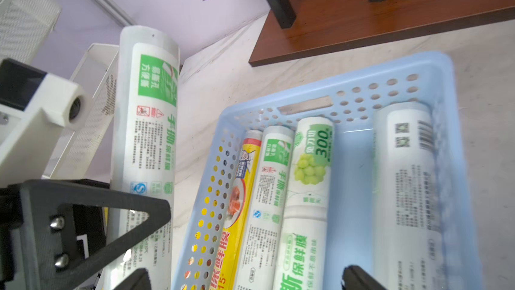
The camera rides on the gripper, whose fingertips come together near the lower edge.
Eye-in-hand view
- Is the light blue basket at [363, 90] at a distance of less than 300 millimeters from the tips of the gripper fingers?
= Yep
